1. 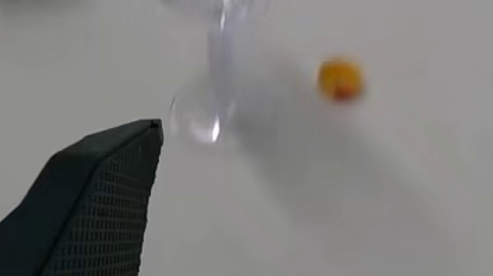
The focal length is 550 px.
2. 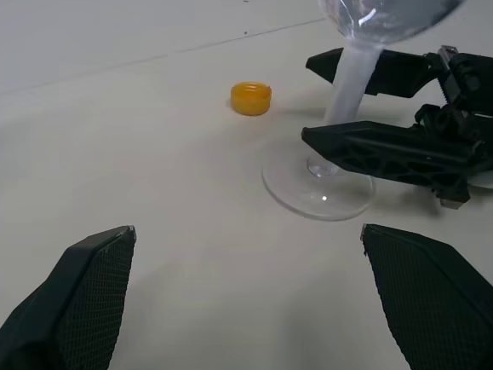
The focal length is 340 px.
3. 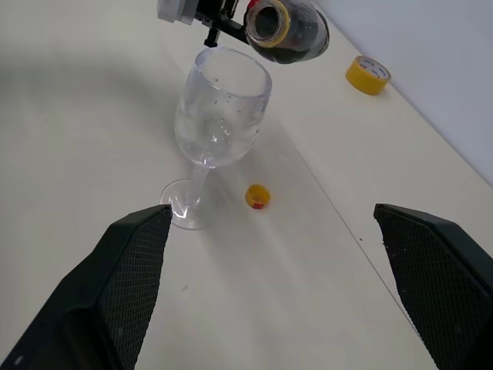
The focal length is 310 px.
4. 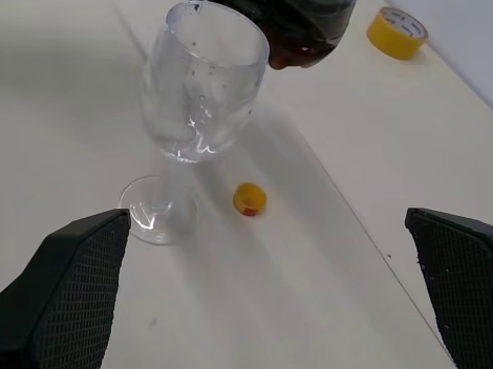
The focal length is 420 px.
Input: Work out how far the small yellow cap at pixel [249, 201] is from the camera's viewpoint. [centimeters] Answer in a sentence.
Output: The distance from the camera to the small yellow cap at pixel [249, 201] is 37.0 centimeters.
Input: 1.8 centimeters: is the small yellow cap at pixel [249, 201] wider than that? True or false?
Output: True.
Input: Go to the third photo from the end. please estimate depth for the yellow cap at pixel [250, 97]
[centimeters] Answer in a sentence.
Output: The yellow cap at pixel [250, 97] sits 24.9 centimeters from the camera.
